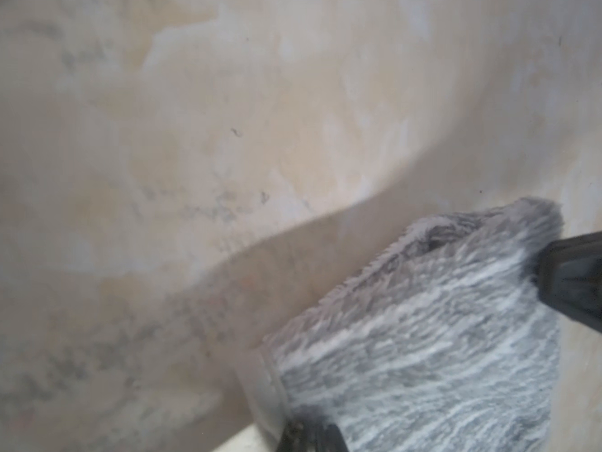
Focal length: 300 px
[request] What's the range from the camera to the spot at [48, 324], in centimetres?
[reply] 6.6
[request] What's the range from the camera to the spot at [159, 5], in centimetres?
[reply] 7.4
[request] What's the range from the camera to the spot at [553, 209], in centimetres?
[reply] 10.0
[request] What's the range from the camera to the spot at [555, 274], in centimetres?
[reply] 8.9
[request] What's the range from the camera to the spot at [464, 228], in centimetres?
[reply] 10.7
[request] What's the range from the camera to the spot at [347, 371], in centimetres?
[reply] 9.2
